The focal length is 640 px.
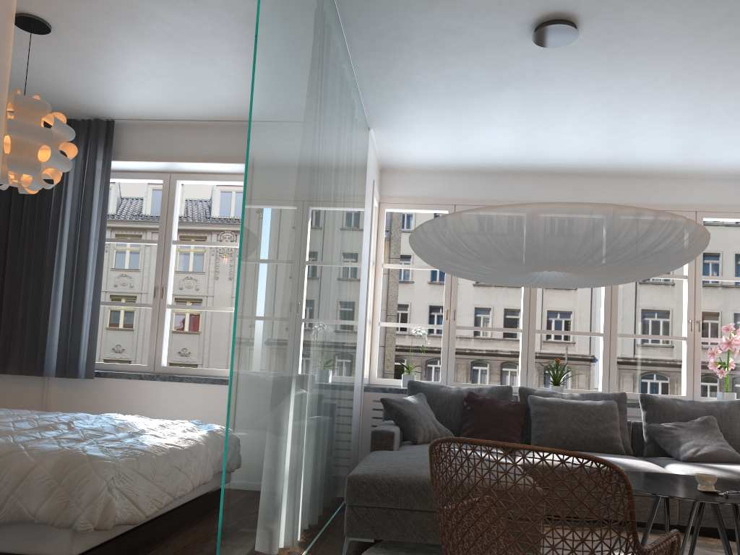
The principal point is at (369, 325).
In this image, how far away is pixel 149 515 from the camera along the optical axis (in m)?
2.73

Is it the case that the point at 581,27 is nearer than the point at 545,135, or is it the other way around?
the point at 581,27

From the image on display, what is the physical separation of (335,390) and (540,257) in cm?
156

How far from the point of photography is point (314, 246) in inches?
120

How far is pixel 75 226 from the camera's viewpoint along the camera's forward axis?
4919mm

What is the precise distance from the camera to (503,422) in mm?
4701

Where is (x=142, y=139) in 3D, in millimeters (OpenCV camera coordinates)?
(-1813, -1481, 5097)

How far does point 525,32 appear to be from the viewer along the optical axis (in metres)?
3.45

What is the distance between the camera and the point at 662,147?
16.3 feet

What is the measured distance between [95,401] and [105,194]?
5.27 feet

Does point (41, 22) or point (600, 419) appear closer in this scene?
point (41, 22)

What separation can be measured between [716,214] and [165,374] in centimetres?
484

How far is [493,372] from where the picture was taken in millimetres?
59527

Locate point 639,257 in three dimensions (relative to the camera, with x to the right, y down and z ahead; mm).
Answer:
(1202, -303, 2847)

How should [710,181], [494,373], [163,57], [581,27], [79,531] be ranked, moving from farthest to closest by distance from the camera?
1. [494,373]
2. [710,181]
3. [163,57]
4. [581,27]
5. [79,531]

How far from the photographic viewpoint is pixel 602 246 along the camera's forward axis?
2.73 metres

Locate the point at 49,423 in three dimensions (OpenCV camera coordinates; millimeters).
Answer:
(-1661, 509, 3312)

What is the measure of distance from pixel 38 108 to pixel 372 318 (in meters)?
3.13

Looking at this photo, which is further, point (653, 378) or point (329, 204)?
point (653, 378)

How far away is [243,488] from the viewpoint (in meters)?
2.09

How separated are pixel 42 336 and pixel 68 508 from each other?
2921 millimetres

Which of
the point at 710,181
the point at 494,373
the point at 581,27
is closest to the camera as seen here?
the point at 581,27

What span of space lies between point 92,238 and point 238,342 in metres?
3.56
